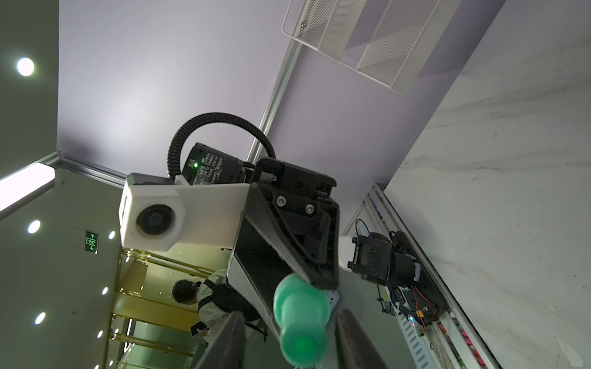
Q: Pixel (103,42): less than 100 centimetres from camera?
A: Yes
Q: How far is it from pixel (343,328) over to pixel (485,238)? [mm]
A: ~464 millimetres
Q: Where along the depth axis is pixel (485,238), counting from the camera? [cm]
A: ~43 centimetres
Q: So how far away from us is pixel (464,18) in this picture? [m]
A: ~0.60 metres
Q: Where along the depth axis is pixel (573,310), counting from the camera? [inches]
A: ~12 inches
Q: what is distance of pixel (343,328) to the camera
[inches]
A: ~3 inches
